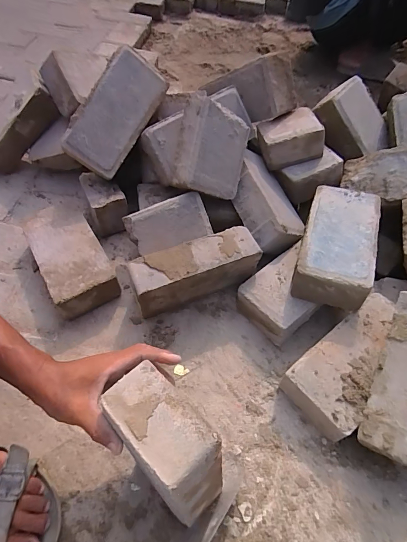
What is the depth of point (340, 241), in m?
0.520
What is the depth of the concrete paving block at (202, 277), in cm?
57.4
